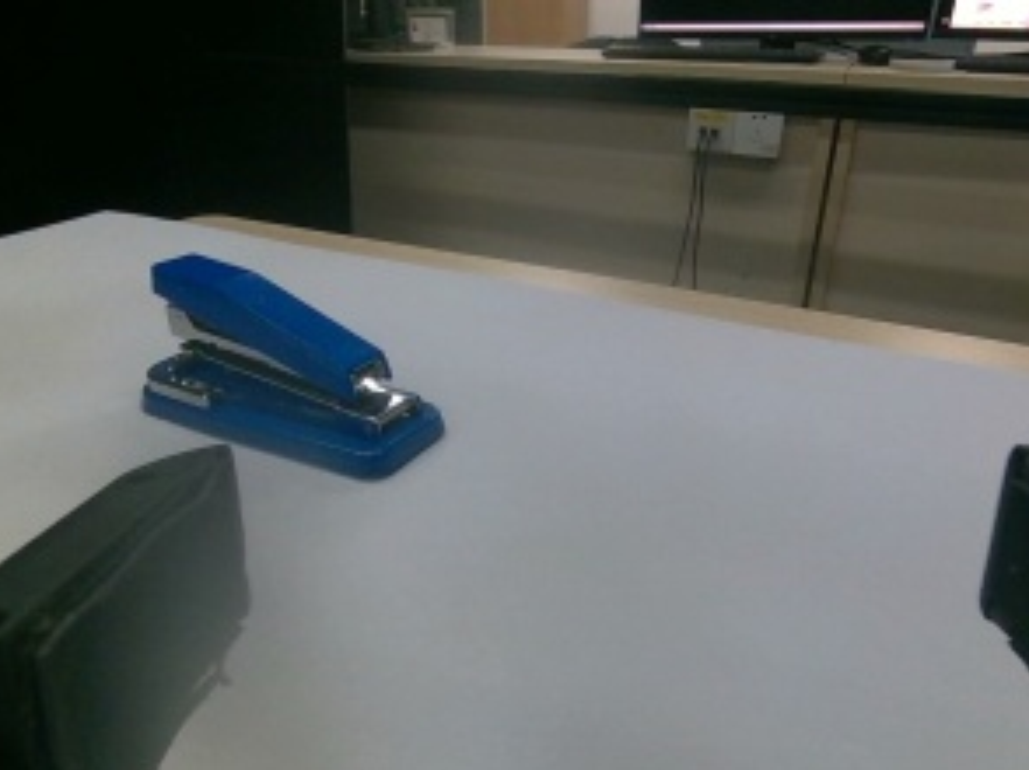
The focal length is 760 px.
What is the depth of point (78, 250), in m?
0.539
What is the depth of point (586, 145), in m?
1.491
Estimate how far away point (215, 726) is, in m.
0.185
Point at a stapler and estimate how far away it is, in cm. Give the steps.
Pixel: (271, 383)
Edges: (267, 451), (310, 307)
Apparent span = √((310 − 267)² + (451 − 307)²) = 150 px
Physical span ≈ 6.0 cm
Distance from the camera = focal length × physical span ÷ apparent span = 760 × 6.0 ÷ 150 = 30.4 cm
